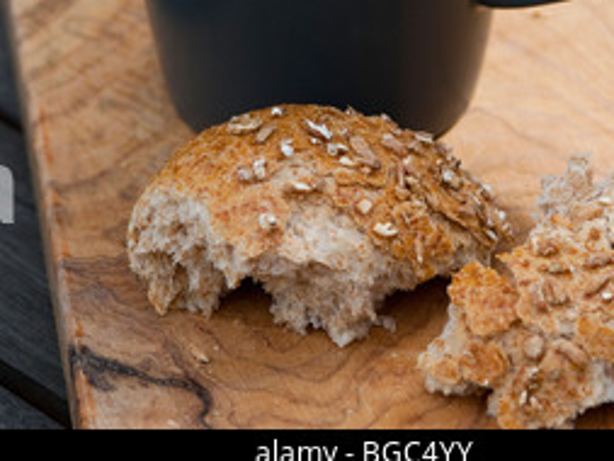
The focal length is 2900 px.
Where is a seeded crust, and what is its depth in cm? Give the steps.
Pixel: (309, 219)
Edges: (129, 229), (498, 209)
Size in the image = sqrt((498 - 129)^2 + (229 - 209)^2) = 370 px
Physical size ≈ 6.7 cm
Depth = focal length * physical size / size in the image = 2900 * 6.7 / 370 = 52.5 cm
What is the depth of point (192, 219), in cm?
52.4
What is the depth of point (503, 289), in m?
0.51
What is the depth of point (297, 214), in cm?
52.2
